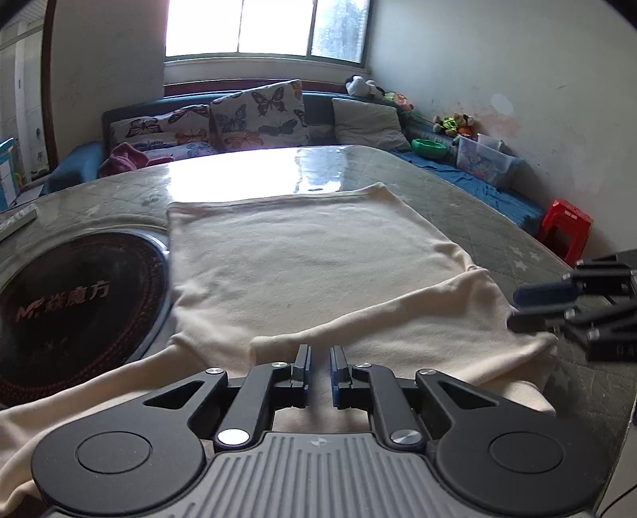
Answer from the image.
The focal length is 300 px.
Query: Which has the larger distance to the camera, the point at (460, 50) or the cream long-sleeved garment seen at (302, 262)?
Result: point at (460, 50)
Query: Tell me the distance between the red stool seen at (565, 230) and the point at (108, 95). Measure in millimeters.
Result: 2792
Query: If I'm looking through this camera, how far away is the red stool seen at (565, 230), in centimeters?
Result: 123.0
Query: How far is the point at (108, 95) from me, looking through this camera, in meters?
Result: 1.165
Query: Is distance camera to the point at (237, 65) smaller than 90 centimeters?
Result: No
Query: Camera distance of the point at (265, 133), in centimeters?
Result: 164.2
